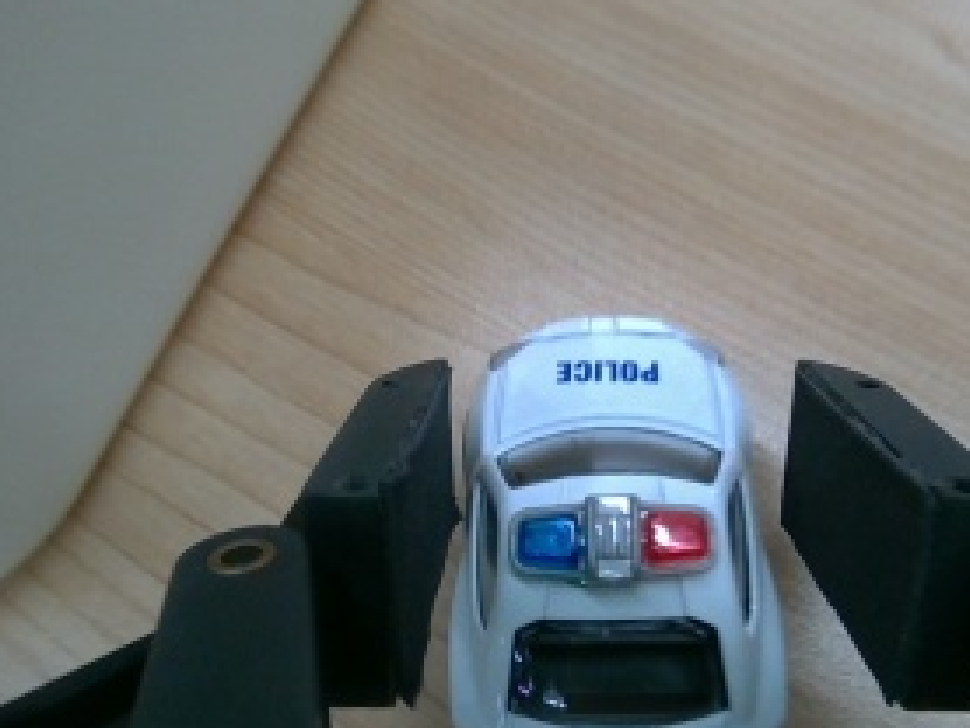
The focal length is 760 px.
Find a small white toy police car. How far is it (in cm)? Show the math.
Position in the image: (614, 631)
Opposite edges: (467, 556), (761, 556)
Apparent size = 761 - 467 = 294 px
True size: about 3.2 cm
Depth = focal length * true size / apparent size = 760 * 3.2 / 294 = 8.3 cm
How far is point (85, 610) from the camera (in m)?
0.120
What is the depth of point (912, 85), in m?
0.143
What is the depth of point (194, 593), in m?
0.060
